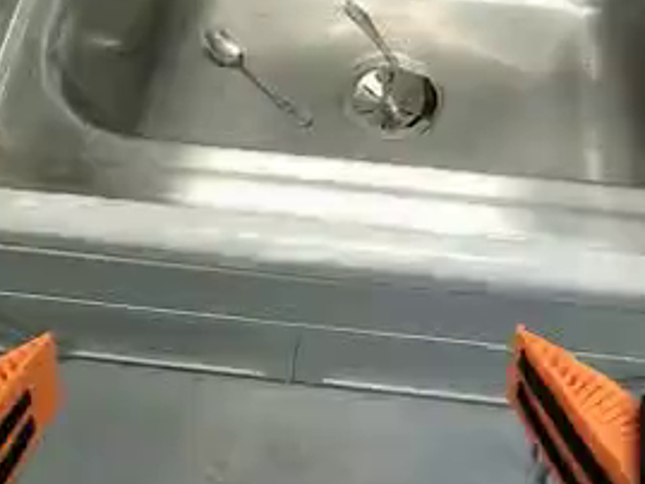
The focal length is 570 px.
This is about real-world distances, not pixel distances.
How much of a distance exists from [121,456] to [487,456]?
713mm

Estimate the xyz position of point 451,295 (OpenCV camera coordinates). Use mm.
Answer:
(79, 33, 368)

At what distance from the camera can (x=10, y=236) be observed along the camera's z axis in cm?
34.1

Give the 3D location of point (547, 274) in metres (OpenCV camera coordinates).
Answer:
(0.132, 0.018, 0.351)

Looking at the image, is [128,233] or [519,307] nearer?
[128,233]

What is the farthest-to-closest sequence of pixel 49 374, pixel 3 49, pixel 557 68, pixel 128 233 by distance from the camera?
pixel 557 68
pixel 3 49
pixel 128 233
pixel 49 374

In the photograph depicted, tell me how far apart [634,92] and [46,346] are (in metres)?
0.633

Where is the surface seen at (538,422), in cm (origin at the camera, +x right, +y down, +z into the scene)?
(6.0, 5.1, 17.0)

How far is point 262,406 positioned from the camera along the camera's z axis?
3.796ft

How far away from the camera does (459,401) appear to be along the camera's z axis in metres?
1.186

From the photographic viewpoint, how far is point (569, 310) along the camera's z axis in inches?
14.87

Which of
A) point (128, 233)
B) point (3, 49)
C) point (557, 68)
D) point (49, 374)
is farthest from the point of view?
point (557, 68)

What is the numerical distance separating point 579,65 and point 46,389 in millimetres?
656

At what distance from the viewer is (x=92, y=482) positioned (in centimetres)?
108.7

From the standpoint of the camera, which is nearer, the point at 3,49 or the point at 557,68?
the point at 3,49

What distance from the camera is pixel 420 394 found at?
3.778 feet

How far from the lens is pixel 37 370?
164 mm

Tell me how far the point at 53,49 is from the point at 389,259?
273 millimetres

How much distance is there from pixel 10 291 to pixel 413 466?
2.978 ft

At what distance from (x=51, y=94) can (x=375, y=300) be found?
26.0cm

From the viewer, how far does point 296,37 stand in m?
0.655

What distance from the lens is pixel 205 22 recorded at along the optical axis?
25.17 inches

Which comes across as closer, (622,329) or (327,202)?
(327,202)
